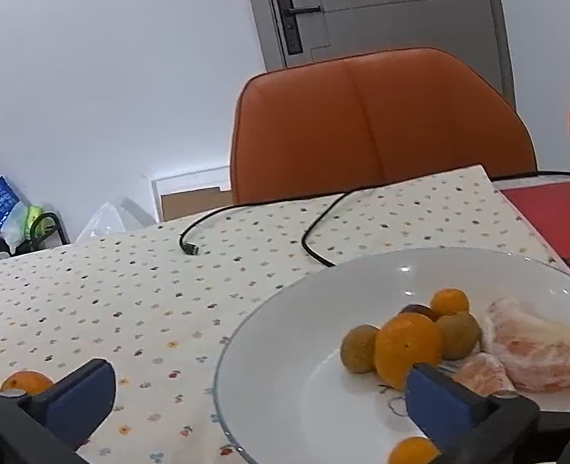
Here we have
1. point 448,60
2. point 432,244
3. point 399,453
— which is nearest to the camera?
point 399,453

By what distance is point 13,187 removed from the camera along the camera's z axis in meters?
1.952

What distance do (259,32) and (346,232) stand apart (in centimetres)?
138.9

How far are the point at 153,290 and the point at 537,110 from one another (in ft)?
4.926

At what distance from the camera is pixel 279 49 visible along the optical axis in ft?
5.476

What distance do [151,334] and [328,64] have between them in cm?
55.2

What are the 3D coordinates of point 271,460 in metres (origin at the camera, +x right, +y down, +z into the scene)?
(-0.005, 0.094, 0.186)

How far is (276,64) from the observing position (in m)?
1.689

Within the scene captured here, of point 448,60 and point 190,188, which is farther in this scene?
point 190,188

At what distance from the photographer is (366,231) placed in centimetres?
45.9

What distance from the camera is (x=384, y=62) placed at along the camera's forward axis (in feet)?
2.480

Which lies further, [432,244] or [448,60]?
[448,60]

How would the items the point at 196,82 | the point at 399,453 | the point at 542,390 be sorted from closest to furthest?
the point at 399,453
the point at 542,390
the point at 196,82

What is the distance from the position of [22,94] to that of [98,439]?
1.973 metres

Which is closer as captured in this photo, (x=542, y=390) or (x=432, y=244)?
(x=542, y=390)

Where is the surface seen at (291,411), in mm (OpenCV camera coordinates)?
(4, 94, 243)

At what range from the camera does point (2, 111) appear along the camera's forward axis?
5.992 ft

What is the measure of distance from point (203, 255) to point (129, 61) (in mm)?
1502

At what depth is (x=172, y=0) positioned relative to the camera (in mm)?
1633

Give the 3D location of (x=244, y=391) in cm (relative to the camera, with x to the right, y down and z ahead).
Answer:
(-2.0, 8.0, 23.5)

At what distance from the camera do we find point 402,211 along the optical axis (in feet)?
1.610

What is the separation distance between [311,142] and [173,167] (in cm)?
127.4

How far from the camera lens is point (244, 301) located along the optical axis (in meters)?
0.384
